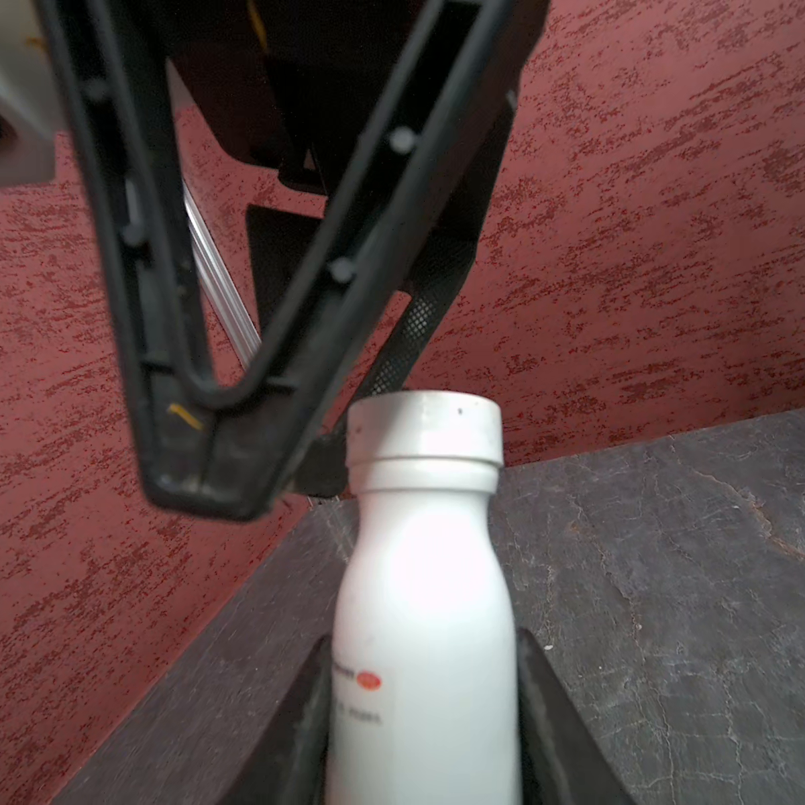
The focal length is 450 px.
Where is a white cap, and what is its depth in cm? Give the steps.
Position in the image: (407, 423)
Edge pixels: (348, 428), (502, 428)
Size in pixels = 502 - 348 = 154 px
True size: about 2.9 cm
Distance from the camera = focal length * true size / size in pixels = 450 * 2.9 / 154 = 8.5 cm
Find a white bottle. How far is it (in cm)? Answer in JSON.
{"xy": [424, 638], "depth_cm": 7.1}
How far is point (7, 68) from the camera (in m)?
0.091
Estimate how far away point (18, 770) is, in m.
0.409
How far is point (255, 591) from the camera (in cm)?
58.9
